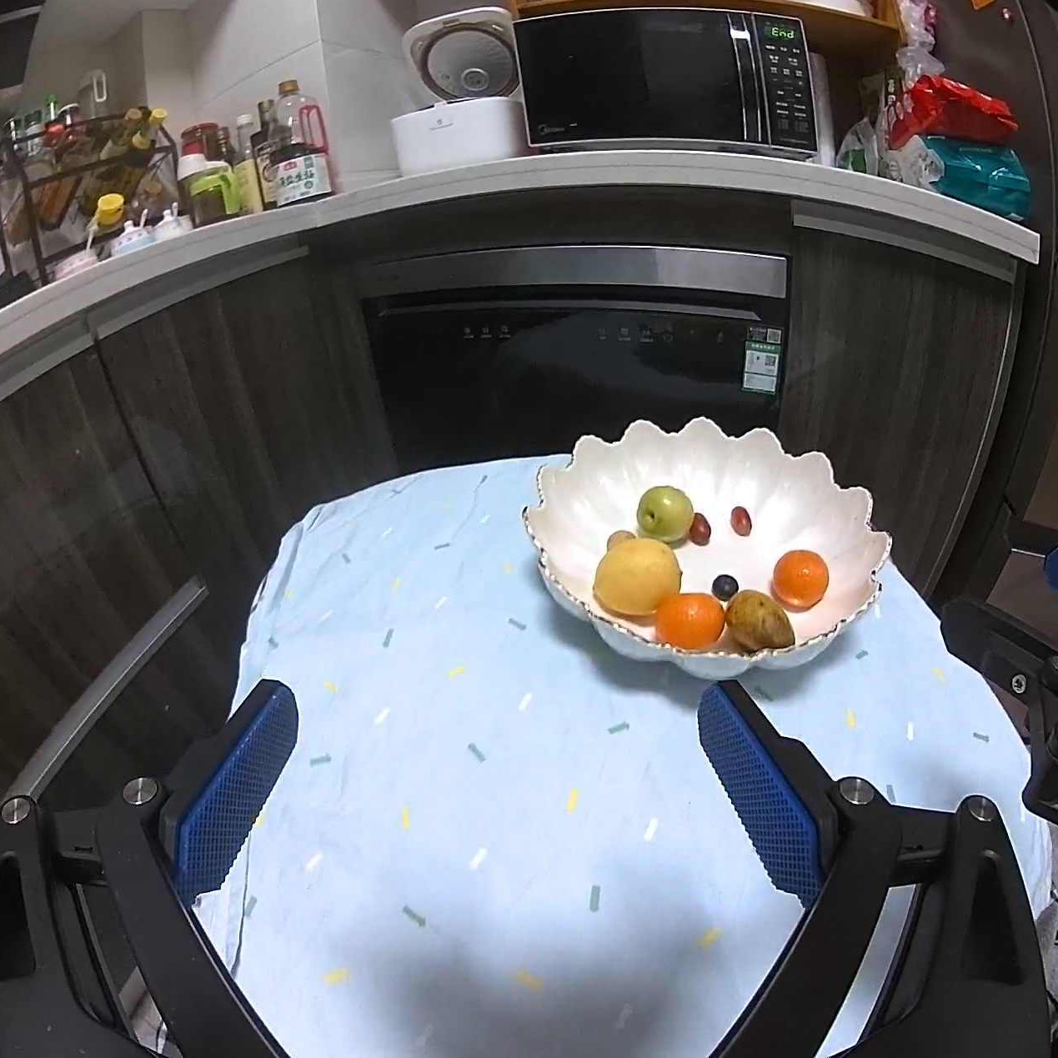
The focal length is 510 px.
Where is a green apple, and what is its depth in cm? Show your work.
Location: (664, 513)
Opposite edges: (637, 505), (693, 522)
Size in the image = sqrt((693 - 637)^2 + (522 - 505)^2) = 59 px
Physical size ≈ 4.8 cm
Distance from the camera = focal length * physical size / size in the image = 510 * 4.8 / 59 = 41.5 cm
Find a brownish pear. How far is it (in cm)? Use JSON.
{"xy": [759, 621], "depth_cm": 27.0}
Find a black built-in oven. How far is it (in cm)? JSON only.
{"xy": [571, 367], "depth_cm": 64.3}
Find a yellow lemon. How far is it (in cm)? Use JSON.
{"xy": [635, 577], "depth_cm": 33.1}
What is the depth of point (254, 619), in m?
0.405
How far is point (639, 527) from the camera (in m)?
0.416
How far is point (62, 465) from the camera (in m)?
0.366
